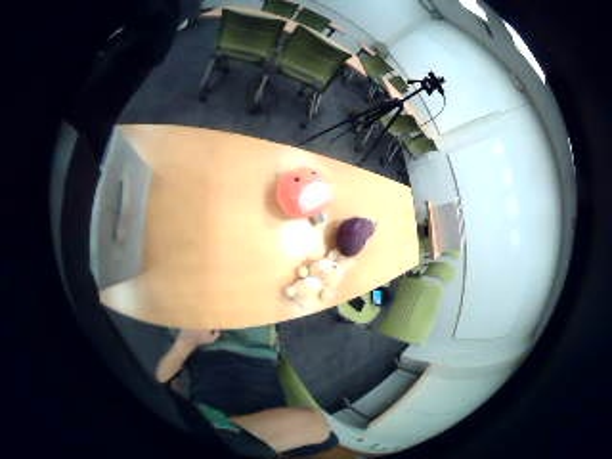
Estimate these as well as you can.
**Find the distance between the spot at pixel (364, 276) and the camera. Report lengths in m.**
0.445 meters

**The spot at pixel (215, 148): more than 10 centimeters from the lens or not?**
Yes

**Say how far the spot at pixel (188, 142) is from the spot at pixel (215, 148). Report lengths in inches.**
2.5 inches

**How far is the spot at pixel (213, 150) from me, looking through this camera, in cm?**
24.7 centimeters

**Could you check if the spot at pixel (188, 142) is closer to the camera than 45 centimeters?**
Yes

